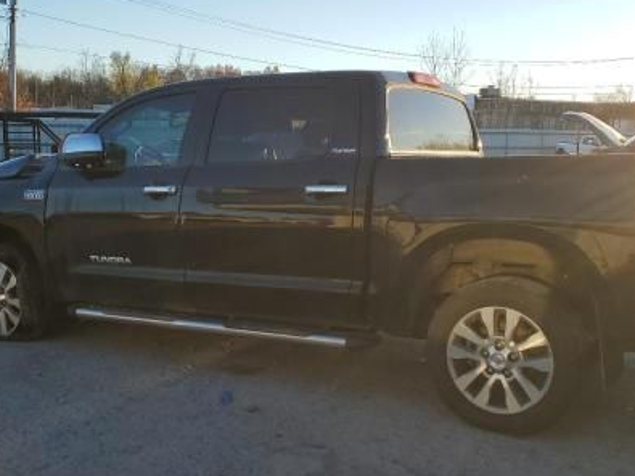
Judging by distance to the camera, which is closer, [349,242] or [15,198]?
[349,242]

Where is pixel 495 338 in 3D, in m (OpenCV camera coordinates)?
(0.94, 0.53, 4.12)

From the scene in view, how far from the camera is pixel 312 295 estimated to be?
15.3 ft

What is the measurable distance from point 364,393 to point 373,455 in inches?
39.5

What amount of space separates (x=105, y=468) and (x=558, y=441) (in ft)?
7.46

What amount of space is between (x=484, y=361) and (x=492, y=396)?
7.6 inches

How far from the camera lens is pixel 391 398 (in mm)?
4770

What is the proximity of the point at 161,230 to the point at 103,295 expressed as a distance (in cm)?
72

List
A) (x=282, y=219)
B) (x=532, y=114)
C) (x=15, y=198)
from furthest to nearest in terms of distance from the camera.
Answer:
1. (x=532, y=114)
2. (x=15, y=198)
3. (x=282, y=219)

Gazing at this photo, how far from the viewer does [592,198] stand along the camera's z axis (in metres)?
3.90

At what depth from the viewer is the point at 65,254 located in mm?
5700

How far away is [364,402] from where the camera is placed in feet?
15.4

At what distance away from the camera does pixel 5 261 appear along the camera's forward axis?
5937mm

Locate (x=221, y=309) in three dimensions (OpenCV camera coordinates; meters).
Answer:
(-0.61, 0.46, 5.06)

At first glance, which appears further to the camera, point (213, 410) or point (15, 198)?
point (15, 198)

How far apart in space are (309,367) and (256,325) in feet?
2.17

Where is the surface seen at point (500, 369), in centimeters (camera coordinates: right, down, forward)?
(97, 69, 412)

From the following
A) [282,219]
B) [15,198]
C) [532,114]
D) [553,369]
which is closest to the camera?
[553,369]

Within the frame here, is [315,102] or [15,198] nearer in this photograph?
[315,102]

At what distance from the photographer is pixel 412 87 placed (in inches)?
205

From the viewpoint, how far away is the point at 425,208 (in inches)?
170

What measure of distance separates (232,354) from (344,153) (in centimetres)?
184

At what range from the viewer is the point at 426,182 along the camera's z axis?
432 centimetres
